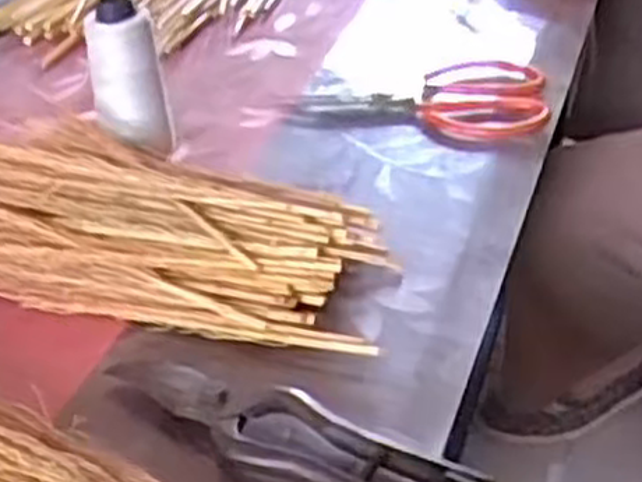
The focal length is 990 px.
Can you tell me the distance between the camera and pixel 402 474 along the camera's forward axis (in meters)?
0.42

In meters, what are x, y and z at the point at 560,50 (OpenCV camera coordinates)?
(0.198, -0.157, 0.871)

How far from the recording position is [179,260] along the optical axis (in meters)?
0.53

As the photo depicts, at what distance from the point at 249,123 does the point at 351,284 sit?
238mm

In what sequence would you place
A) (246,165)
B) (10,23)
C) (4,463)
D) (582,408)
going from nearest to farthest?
(4,463)
(246,165)
(10,23)
(582,408)

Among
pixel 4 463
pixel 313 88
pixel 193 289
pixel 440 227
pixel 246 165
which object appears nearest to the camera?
pixel 4 463

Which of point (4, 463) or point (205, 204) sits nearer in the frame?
point (4, 463)

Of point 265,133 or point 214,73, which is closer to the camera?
point 265,133

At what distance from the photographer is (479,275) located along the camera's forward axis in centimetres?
55.9

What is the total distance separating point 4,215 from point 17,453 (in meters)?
0.20

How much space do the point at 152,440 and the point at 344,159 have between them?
27.7 centimetres

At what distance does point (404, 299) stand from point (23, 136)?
0.27m

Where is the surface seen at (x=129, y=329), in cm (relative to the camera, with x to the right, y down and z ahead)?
(-10.3, 4.7, 52.4)

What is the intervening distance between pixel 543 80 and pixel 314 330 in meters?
0.35

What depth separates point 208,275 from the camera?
523 millimetres

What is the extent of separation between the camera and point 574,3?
0.95m

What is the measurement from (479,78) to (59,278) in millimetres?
371

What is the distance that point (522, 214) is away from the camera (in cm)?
61.6

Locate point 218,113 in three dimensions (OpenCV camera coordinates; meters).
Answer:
(-0.078, -0.097, 0.758)

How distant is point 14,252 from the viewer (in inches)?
20.86

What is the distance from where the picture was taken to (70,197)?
56.0 cm

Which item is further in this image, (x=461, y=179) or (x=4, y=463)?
(x=461, y=179)

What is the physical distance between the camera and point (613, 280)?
34.00 inches
